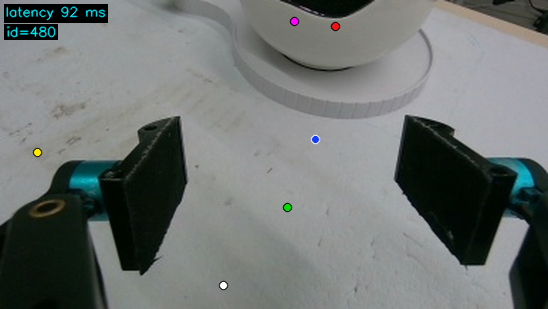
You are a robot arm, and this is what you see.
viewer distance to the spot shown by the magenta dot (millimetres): 180
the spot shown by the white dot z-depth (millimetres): 146
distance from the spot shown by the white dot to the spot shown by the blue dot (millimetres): 107
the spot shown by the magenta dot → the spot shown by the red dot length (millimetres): 24
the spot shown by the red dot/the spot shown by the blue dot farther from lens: spot shown by the blue dot
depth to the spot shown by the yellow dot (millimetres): 184
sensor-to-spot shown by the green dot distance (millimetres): 174
